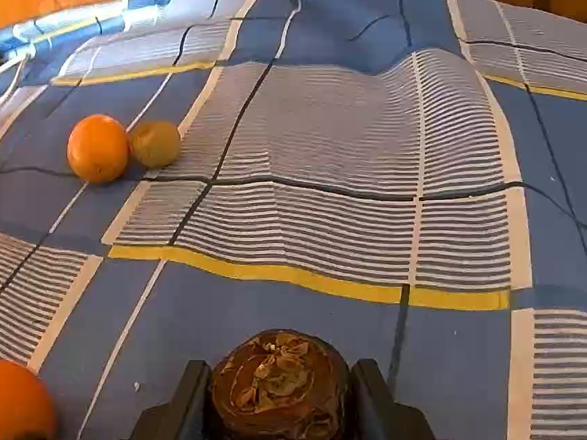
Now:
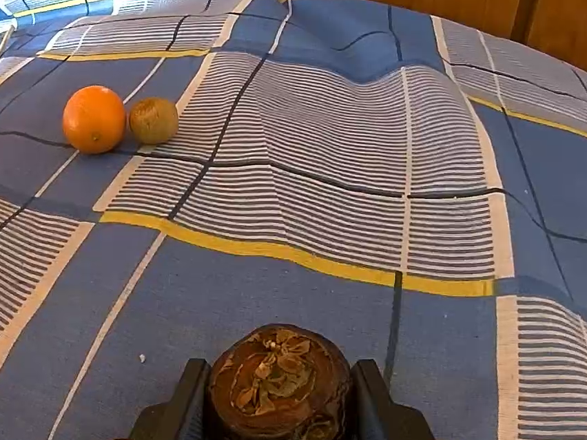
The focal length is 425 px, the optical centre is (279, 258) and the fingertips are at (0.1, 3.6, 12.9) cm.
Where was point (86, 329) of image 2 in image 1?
[94, 365]
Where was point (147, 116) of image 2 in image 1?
[147, 142]
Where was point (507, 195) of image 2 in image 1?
[527, 188]
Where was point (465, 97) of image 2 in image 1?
[482, 78]
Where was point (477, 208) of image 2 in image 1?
[493, 208]
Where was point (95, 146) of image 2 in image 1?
[100, 177]
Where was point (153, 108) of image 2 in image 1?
[151, 133]
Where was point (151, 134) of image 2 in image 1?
[153, 160]
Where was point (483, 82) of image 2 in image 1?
[504, 58]
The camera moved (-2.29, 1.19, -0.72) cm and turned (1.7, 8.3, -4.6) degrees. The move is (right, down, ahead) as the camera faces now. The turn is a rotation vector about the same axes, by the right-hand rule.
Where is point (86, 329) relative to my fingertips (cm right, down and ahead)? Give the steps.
Same point in image 1: (94, 365)
Lens distortion: noticeable, but triangulation still works here
With the camera's turn undone = (94, 365) rotated by (-1.7, -8.3, 4.6) degrees = (4, 369)
Disparity in x = 4 - 86 = -82 px
Pixels from centre = 4 - 279 = -275 px
Depth = (focal length * move right - pixels from centre * move ahead) / disparity = (425 * (-2.29) - (-275) * (-0.72)) / (-82) = (-973.25 - 198) / (-82) = -1171.25 / (-82) = 14.3 cm
Right of the camera ≈ -7.1 cm
Down from the camera ≈ 2.6 cm
From the fingertips = (right, down, depth) - fingertips = (-7.1, 2.6, 14.3) - (0.1, 3.6, 12.9) = (-7.2, -1.0, 1.4) cm
Is that point where the fingertips would close? no
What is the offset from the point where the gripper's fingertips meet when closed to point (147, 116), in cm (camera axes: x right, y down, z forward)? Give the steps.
Same point in image 1: (147, 142)
Lens distortion: noticeable, but triangulation still works here
With the camera's turn undone = (147, 142) rotated by (-1.7, -8.3, 4.6) degrees = (87, 136)
Disparity in x = 87 - 147 = -60 px
Pixels from centre = 87 - 279 = -192 px
Depth = (focal length * move right - pixels from centre * move ahead) / disparity = (425 * (-2.29) - (-192) * (-0.72)) / (-60) = (-973.25 - 138.24) / (-60) = -1111.49 / (-60) = 18.5 cm
Right of the camera ≈ -6.2 cm
Down from the camera ≈ -6.7 cm
From the fingertips = (right, down, depth) - fingertips = (-6.2, -6.7, 18.5) - (0.1, 3.6, 12.9) = (-6.3, -10.3, 5.6) cm
Is that point where the fingertips would close? no
